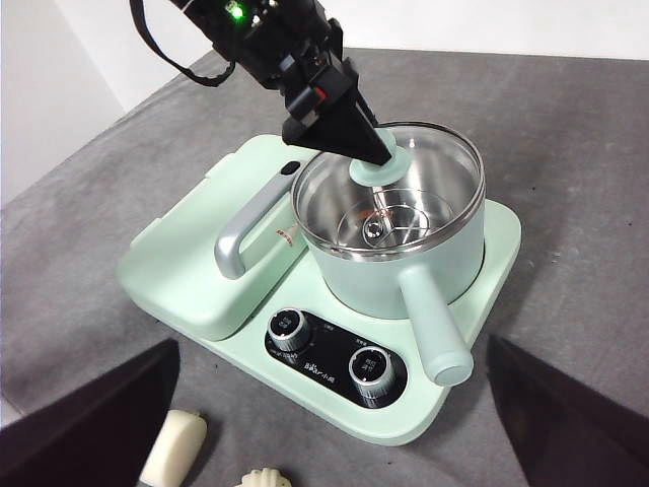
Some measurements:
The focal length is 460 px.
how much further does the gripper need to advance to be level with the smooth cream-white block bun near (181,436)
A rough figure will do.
203 mm.
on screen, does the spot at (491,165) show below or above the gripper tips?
Above.
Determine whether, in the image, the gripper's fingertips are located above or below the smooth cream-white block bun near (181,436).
Above.
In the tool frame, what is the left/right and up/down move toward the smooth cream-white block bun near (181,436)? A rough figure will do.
130 mm left, then 226 mm down.
